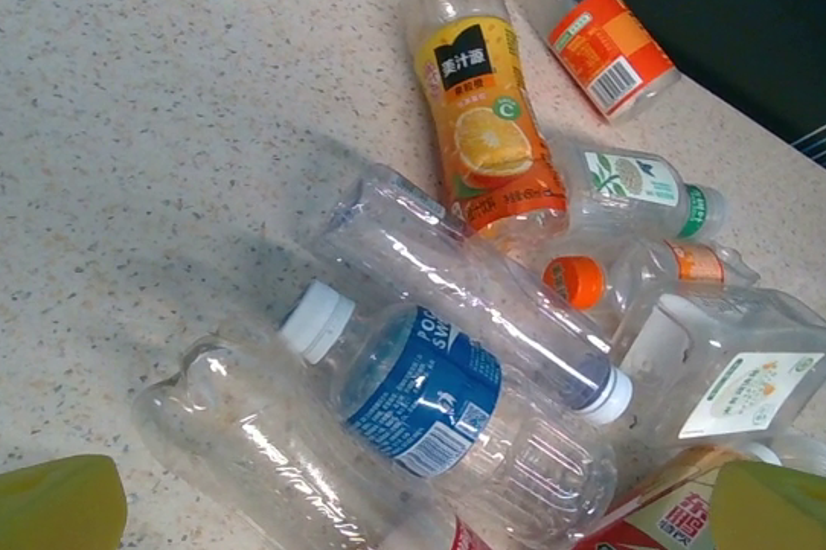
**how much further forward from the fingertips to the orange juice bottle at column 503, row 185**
Roughly 22.5 centimetres.

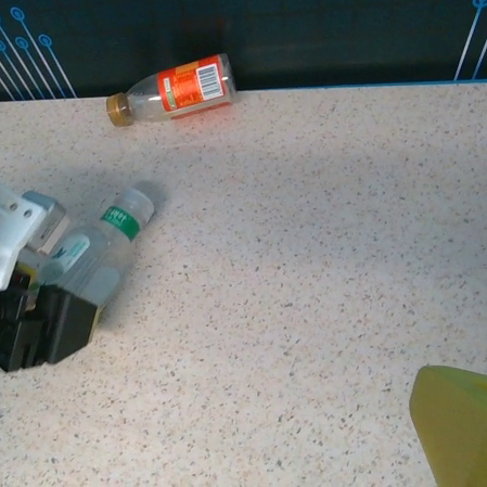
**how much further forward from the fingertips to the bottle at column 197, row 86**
Roughly 44.5 centimetres.

